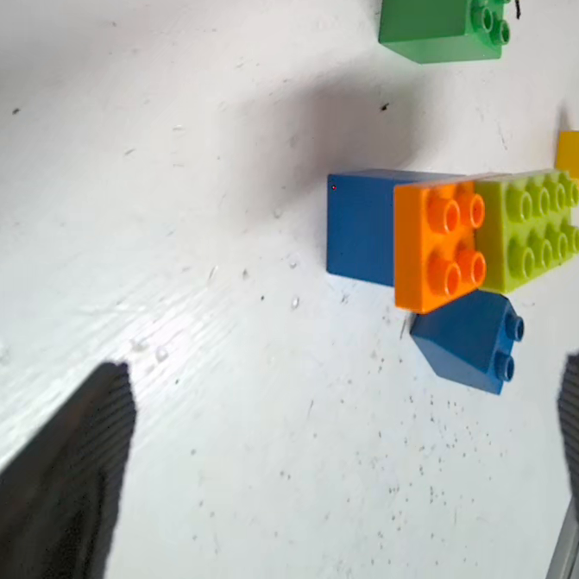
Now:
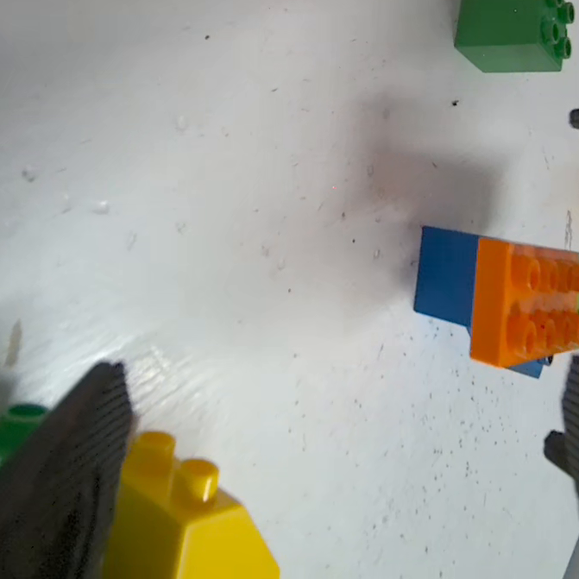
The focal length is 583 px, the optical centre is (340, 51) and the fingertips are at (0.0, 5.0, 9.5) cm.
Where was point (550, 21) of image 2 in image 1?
[481, 5]
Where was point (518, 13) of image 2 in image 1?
out of view
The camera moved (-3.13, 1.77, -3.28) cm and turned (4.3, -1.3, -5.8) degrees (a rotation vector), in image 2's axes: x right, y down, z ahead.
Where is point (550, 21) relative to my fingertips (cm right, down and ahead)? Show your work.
Same point in image 1: (481, 5)
Lens distortion: small
Without the rotation = (481, 5) rotated by (-4.3, 1.3, 5.8) degrees = (496, 64)
Disparity in x = 496 − 550 = -54 px
Pixels from centre = 496 − 340 = 156 px
Depth = (focal length × move right − pixels from centre × move ahead) ÷ disparity = (583 × (-3.13) − 156 × (-3.28)) ÷ (-54) = (-1824.79 − (-511.68)) ÷ (-54) = -1313.11 ÷ (-54) = 24.3 cm
Right of the camera = (x − centre x) × depth ÷ focal length = (550 − 340) × 24.3 ÷ 583 = 8.8 cm
Down from the camera = (y − centre y) × depth ÷ focal length = (21 − 51) × 24.3 ÷ 583 = -1.3 cm
Offset = (right, down, depth) − fingertips = (8.8, -1.3, 24.3) − (0.0, 5.0, 9.5) = (8.8, -6.3, 14.8) cm
Between the fingers? no
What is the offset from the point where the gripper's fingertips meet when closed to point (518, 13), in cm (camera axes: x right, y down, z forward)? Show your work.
Same point in image 1: out of view, so can't triangulate
Estimated depth ≈ 25.1 cm
Right of the camera = (x − centre x) × depth ÷ focal length = (518 − 340) × 25.1 ÷ 583 = 7.7 cm
Down from the camera = (y − centre y) × depth ÷ focal length = (13 − 51) × 25.1 ÷ 583 = -1.6 cm
Offset = (right, down, depth) − fingertips = (7.7, -1.6, 25.1) − (0.0, 5.0, 9.5) = (7.7, -6.6, 15.6) cm
Between the fingers? no
